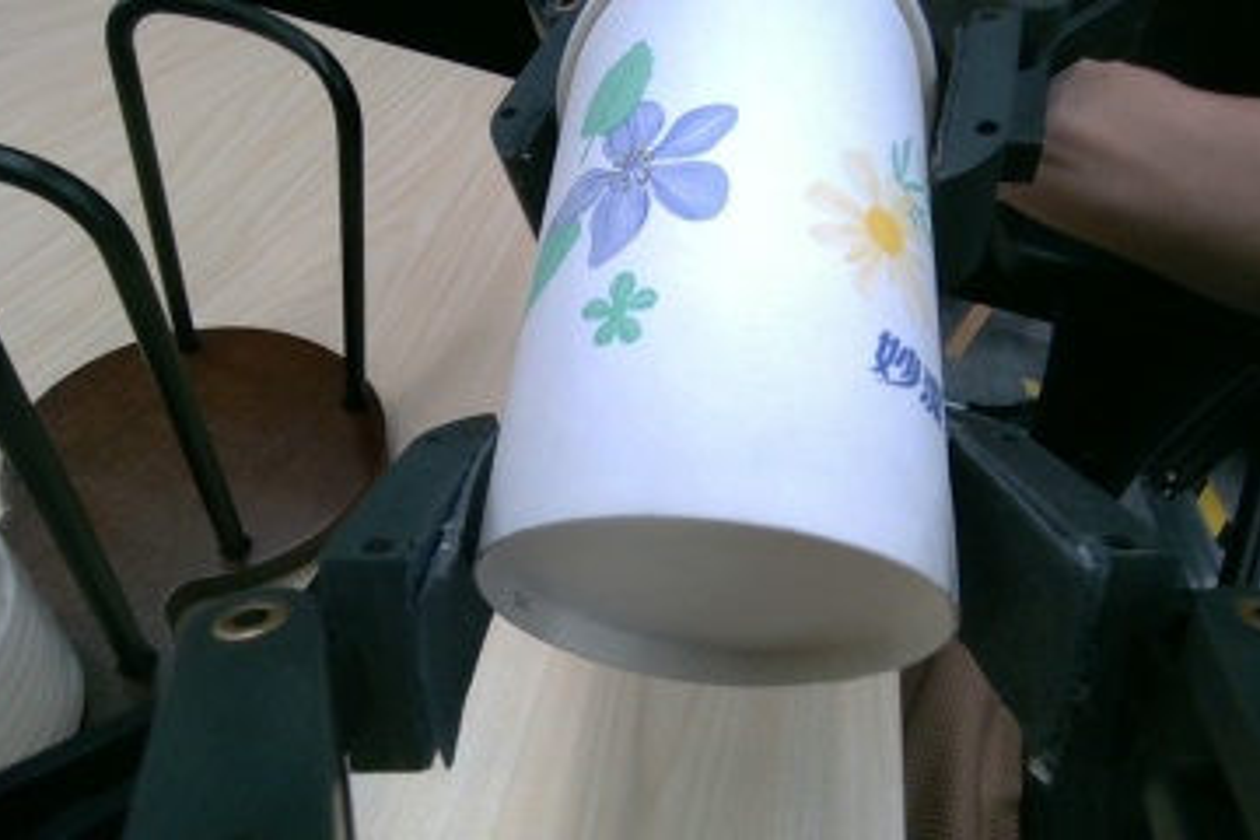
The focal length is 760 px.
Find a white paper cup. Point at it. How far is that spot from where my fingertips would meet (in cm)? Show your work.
Where the fingertips would meet: pixel (705, 470), depth ≈ 11.4 cm
White paper cup: pixel (719, 533), depth ≈ 6.3 cm
Forward = object depth - fingertip depth = 6.3 - 11.4 = -5.1 cm
Right of the fingertips ≈ -0.3 cm
Down from the fingertips ≈ 0.2 cm
Total distance = sqrt(forward^2 + right^2 + down^2) = sqrt((-5.1)^2 + (-0.3)^2 + 0.2^2) = 5.1 cm
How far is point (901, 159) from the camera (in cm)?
8.3
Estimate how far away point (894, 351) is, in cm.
7.2
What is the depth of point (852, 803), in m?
0.21
